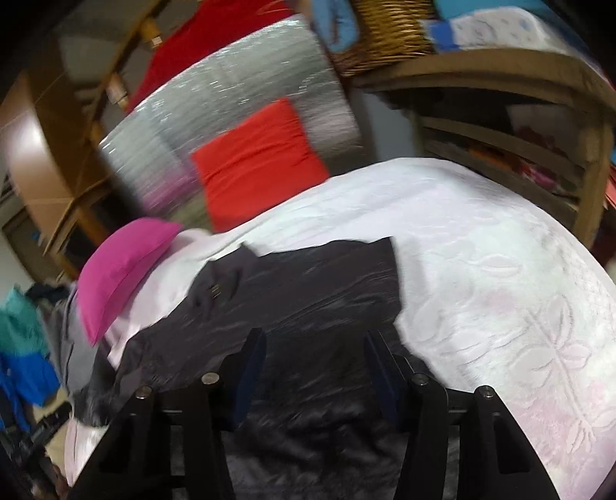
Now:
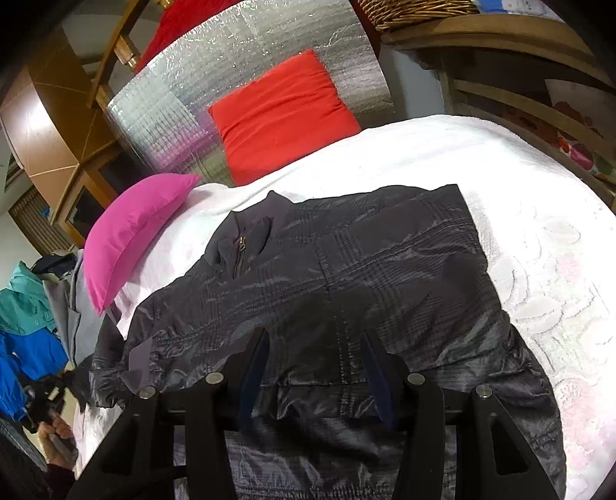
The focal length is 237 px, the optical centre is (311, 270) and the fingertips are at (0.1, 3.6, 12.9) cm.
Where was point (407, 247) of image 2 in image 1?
[339, 298]
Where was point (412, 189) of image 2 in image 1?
[352, 244]
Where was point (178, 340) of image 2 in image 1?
[163, 370]
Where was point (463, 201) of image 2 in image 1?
[392, 253]
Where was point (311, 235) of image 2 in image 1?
[270, 285]
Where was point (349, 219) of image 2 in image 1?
[300, 272]
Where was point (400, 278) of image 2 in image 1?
[330, 323]
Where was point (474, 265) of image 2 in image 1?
[386, 312]
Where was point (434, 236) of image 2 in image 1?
[359, 288]
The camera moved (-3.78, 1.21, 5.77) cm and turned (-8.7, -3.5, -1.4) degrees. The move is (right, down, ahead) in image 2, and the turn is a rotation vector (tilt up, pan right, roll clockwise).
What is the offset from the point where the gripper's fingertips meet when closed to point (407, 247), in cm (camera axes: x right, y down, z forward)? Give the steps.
Match in image 1: (339, 298)
Lens distortion: too large to triangulate
Depth ≈ 18.6 cm
Right of the camera ≈ 8.0 cm
Down from the camera ≈ -1.9 cm
Offset = (right, down, depth) − fingertips = (8.0, -1.9, 18.6) − (0.1, 3.6, 12.9) = (7.9, -5.5, 5.7) cm
Would closing now pinch that exact spot? no
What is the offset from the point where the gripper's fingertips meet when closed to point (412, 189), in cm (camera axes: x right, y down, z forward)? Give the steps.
Match in image 1: (352, 244)
Lens distortion: too large to triangulate
Depth ≈ 23.6 cm
Right of the camera ≈ 11.2 cm
Down from the camera ≈ -9.0 cm
Offset = (right, down, depth) − fingertips = (11.2, -9.0, 23.6) − (0.1, 3.6, 12.9) = (11.1, -12.6, 10.7) cm
Would closing now pinch that exact spot? no
